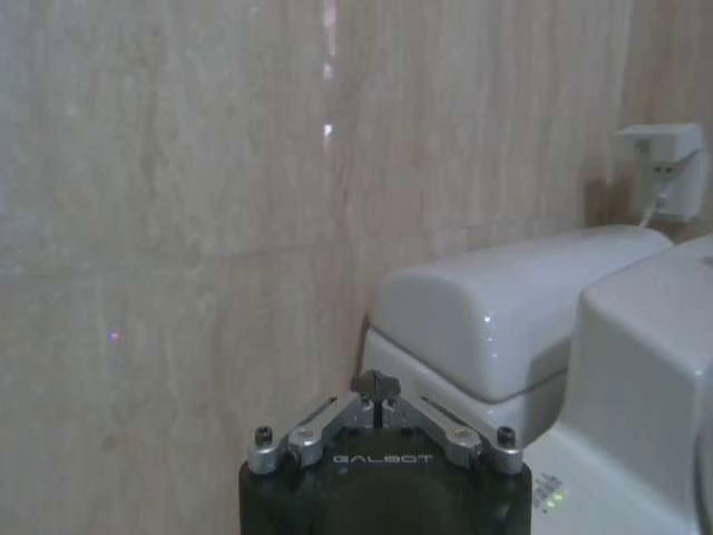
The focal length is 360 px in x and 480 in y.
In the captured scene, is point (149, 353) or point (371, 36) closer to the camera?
point (149, 353)

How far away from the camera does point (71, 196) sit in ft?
0.811

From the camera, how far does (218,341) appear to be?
1.031 feet

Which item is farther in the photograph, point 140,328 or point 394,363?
point 394,363

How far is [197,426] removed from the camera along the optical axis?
309 millimetres

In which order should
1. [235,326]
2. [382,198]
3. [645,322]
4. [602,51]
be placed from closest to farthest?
[645,322] → [235,326] → [382,198] → [602,51]

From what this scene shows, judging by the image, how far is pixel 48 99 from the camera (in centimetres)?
23.6

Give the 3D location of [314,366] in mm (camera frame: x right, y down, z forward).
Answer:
(-45, 70, 375)

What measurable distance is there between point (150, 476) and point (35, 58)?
0.775 ft

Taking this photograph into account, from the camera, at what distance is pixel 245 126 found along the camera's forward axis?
1.018 feet

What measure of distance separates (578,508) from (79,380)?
328 mm

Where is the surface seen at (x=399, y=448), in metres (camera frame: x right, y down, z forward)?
(0.015, 0.047, 0.133)

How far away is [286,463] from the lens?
121 mm

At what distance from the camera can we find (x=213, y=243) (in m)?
0.305

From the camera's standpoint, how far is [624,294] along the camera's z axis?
240 millimetres

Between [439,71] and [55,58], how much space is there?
1.202ft

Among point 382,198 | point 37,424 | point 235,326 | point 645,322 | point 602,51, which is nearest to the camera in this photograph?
point 645,322

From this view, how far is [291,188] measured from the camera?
13.43 inches

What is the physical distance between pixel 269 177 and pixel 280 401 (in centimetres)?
16.1

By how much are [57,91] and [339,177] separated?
224 mm

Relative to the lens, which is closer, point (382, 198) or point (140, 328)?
point (140, 328)

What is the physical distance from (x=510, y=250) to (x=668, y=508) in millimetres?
231

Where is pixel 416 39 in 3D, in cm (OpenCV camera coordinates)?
(6.6, -20.2, 40.8)
